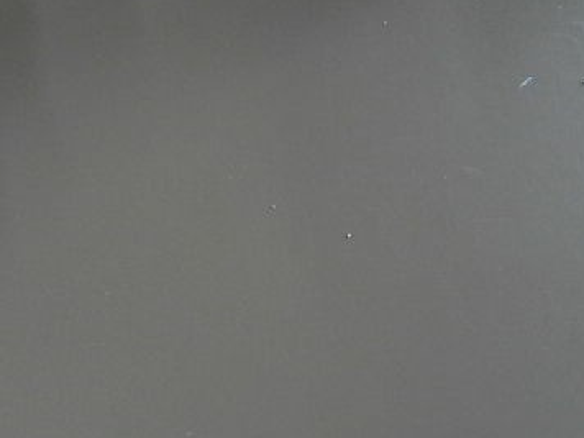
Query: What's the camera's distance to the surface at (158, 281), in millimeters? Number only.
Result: 389
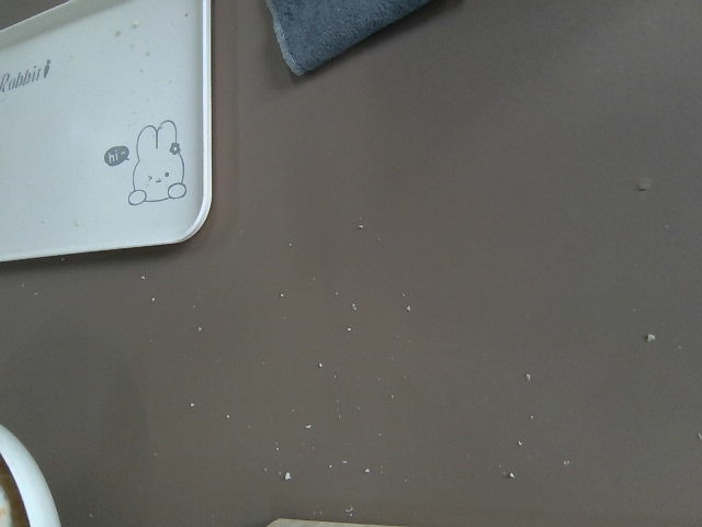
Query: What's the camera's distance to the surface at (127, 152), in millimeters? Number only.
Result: 413
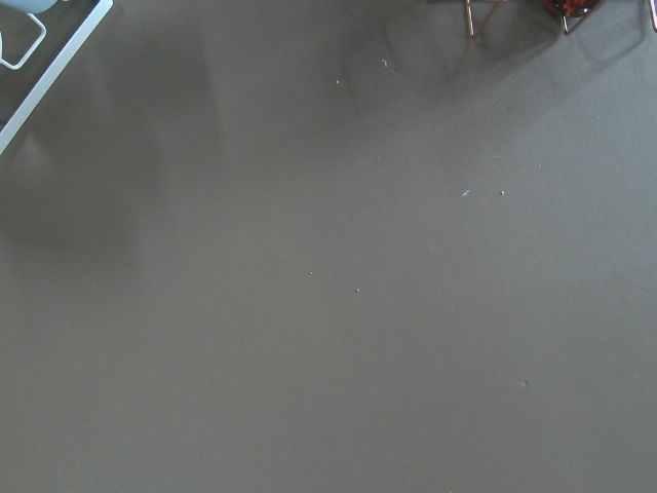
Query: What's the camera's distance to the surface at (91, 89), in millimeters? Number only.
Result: 405
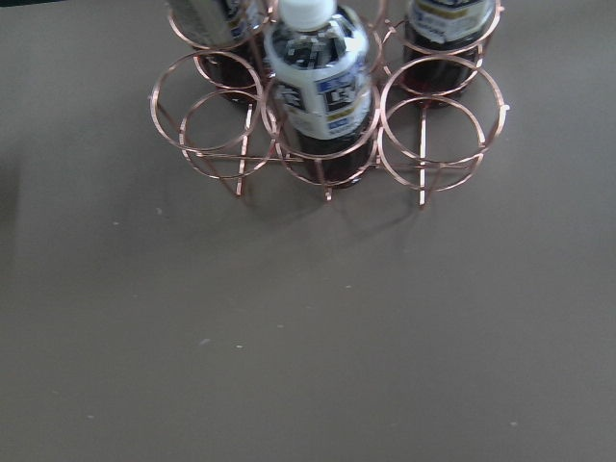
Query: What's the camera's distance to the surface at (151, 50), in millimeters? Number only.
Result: 490
